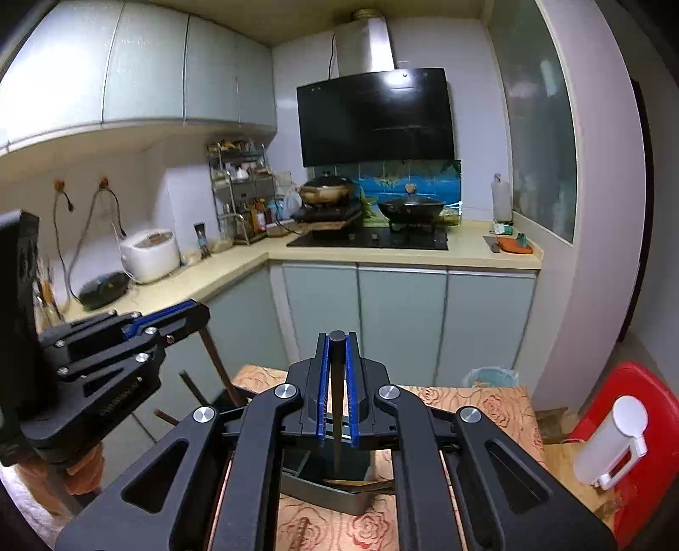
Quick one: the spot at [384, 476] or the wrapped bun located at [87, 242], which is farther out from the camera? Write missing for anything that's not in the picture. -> missing
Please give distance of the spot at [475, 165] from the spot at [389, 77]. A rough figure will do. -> 669 mm
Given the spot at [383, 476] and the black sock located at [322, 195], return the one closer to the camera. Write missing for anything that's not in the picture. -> missing
